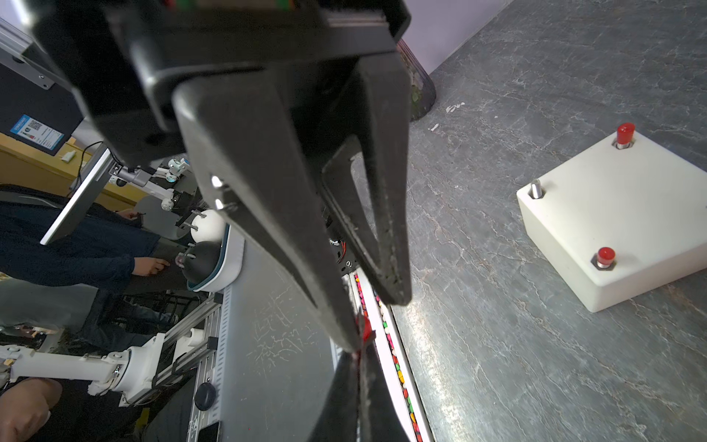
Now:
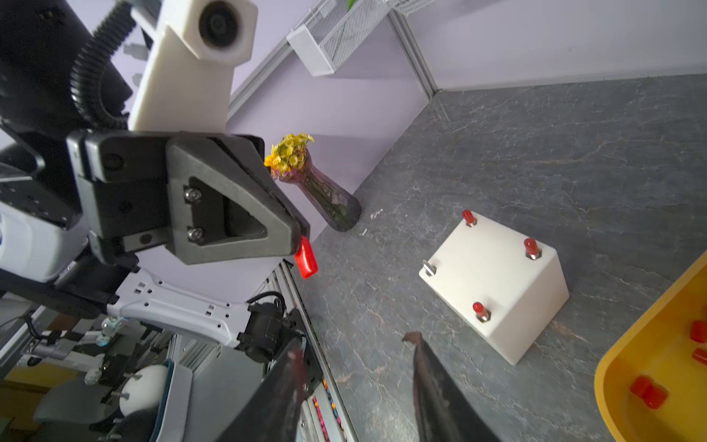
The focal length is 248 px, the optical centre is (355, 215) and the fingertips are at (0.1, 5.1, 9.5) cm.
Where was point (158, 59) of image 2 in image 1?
out of view
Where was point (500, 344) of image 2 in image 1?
[602, 294]
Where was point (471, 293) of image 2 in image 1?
[593, 232]
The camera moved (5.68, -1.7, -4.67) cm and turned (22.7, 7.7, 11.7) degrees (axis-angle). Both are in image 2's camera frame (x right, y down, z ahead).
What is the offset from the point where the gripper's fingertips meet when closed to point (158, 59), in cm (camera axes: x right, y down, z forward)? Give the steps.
In image 1: out of view, so can't triangulate
Depth ~ 10.3 cm
Right of the camera ~ -8.2 cm
Down from the camera ~ -6.0 cm
Offset = (right, down, depth) - fingertips = (-8.2, -6.0, 10.3) - (0.1, 5.1, 9.5) = (-8.3, -11.1, 0.8) cm
Between the fingers? no
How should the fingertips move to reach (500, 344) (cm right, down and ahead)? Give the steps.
In image 1: (602, 294)
Lens distortion: small
Without the rotation = (602, 294) rotated by (-22.7, -7.7, -11.7) degrees = (599, 347)
Shift in x = 599 - 500 = 99 px
Pixels from centre = 599 - 355 = 244 px
Depth = (focal length * move right - pixels from centre * move ahead) / shift = (248 * 5.68 - 244 * (-4.67)) / 99 = (1408.64 - (-1139.48)) / 99 = 2548.12 / 99 = 25.7 cm
Right of the camera ~ 15.0 cm
Down from the camera ~ 12.5 cm
Offset = (right, down, depth) - fingertips = (15.0, 12.5, 25.7) - (0.1, 5.1, 9.5) = (14.9, 7.4, 16.2) cm
Between the fingers? no
